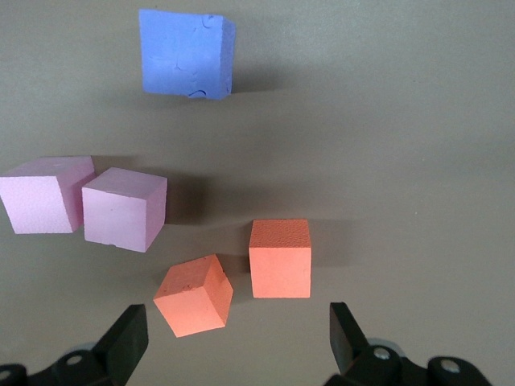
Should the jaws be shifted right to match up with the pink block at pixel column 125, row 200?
No.
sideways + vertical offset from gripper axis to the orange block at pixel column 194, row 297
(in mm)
You'd move 56 mm left and 67 mm down.
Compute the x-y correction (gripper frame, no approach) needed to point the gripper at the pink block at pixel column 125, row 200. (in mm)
Go 110 mm left and 39 mm up.
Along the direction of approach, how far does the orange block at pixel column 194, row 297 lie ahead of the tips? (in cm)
It's 15.7 cm.
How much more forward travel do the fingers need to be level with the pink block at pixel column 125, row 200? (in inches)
Approx. 5.0 in.
